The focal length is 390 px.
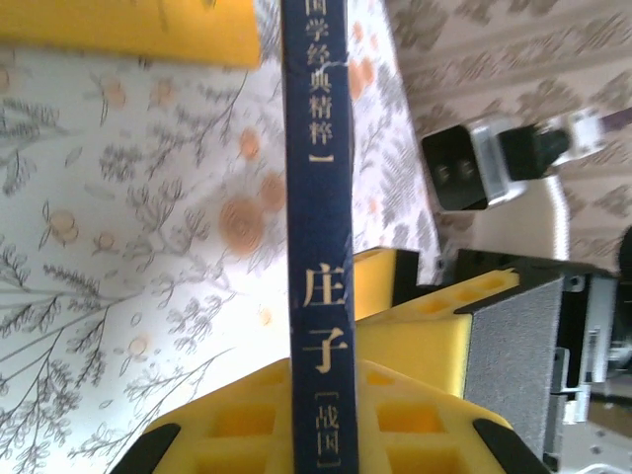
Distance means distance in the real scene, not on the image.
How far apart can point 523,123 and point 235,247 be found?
1.395ft

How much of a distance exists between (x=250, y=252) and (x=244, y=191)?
41 mm

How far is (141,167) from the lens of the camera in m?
0.197

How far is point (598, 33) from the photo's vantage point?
412 mm

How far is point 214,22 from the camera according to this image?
22.3 centimetres

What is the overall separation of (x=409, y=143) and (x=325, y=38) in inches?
18.86

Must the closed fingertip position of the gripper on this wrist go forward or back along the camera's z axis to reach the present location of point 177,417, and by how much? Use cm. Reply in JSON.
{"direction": "back", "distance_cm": 2.8}

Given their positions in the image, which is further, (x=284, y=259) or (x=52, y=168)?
(x=284, y=259)

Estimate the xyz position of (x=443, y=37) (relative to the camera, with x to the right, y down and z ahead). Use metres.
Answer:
(0.159, -0.256, 0.487)

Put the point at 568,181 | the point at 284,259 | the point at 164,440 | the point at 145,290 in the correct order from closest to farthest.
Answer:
the point at 164,440, the point at 145,290, the point at 284,259, the point at 568,181

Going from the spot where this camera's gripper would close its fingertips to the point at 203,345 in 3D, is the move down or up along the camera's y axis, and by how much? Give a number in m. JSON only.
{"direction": "down", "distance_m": 0.029}

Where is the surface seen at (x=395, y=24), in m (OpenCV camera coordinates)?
(0.101, -0.284, 0.507)

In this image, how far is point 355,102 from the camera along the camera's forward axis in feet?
1.286

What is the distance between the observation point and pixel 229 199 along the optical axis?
0.247 metres

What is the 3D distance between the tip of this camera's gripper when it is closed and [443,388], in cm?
3.8

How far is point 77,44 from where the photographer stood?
0.162m

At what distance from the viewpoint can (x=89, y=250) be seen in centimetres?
17.4

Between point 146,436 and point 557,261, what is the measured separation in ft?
0.457

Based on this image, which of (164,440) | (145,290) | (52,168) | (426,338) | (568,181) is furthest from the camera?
(568,181)

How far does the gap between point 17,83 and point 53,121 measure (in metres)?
0.018

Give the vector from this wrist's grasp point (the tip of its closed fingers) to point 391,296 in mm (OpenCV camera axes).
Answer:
(38, -2, 116)

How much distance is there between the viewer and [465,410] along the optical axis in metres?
0.066

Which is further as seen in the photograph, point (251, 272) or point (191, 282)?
point (251, 272)

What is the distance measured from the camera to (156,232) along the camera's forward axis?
0.665 ft

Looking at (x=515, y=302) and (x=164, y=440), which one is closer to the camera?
(x=164, y=440)

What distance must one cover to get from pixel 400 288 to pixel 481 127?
0.303 feet

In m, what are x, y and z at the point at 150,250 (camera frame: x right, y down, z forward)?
(-0.088, 0.007, 0.199)
